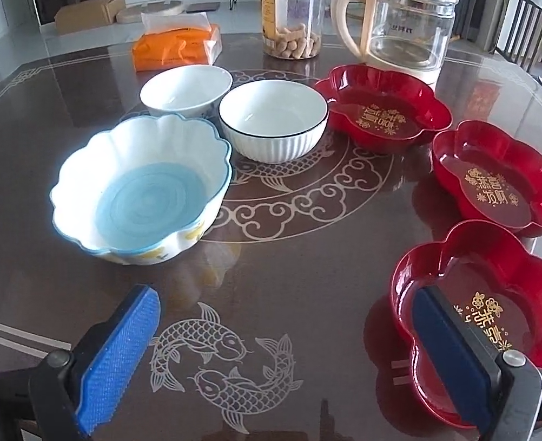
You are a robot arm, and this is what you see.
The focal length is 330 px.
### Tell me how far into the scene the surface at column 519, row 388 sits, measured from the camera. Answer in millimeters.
approx. 54 millimetres

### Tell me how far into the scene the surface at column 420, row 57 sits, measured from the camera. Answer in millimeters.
approx. 462 millimetres

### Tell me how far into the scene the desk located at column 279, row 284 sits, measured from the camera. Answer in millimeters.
approx. 265 millimetres

